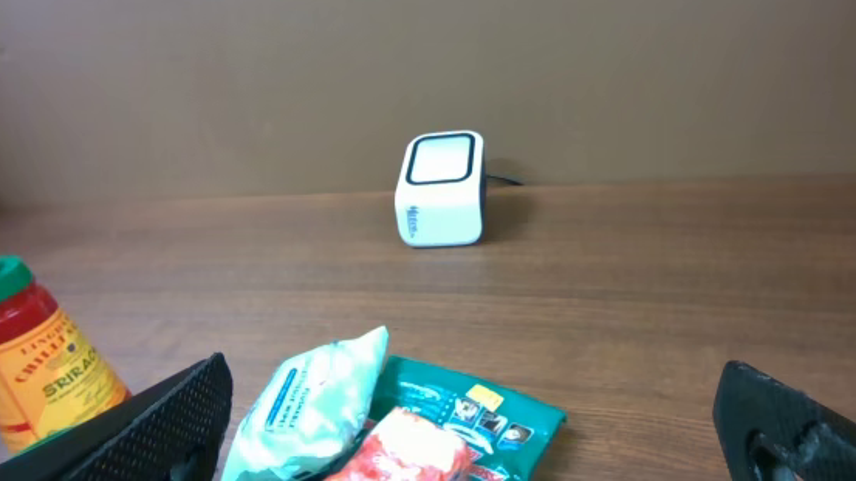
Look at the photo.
Give me the in-plane correction for aiming the gripper at the bottle at pixel 53,385.
A: right: 228 millimetres, then down: 132 millimetres
B: right: 228 millimetres, then up: 132 millimetres
C: left: 228 millimetres, then down: 132 millimetres
D: left: 228 millimetres, then up: 132 millimetres
C
If the end effector travels 240 millimetres straight along where it's pointed, does it stop short of the bottle at pixel 53,385?
A: Yes
B: No
B
Along the approach direction, how far must the gripper still advance to reach the green pouch at pixel 506,424?
A: 251 millimetres
B: 138 millimetres
B
